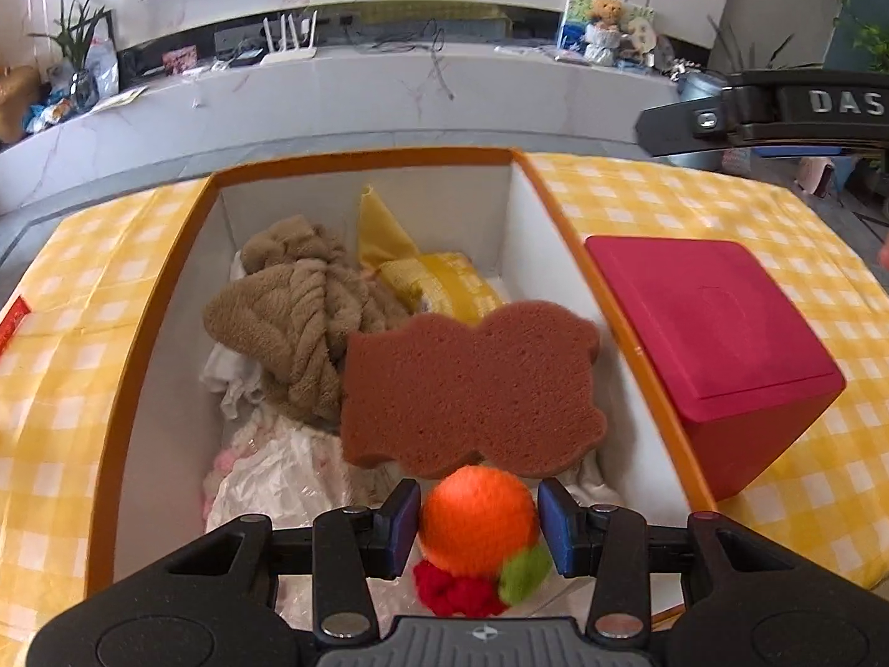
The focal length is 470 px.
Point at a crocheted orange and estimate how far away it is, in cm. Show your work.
Position in the image: (480, 515)
Edges: (476, 577), (482, 466)
Size in the image = sqrt((482 - 476)^2 + (577 - 466)^2) = 111 px
True size ≈ 3.0 cm
Depth = focal length * true size / size in the image = 470 * 3.0 / 111 = 12.7 cm
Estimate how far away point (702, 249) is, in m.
0.228
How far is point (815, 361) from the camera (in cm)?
18.2
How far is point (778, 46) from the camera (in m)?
1.406
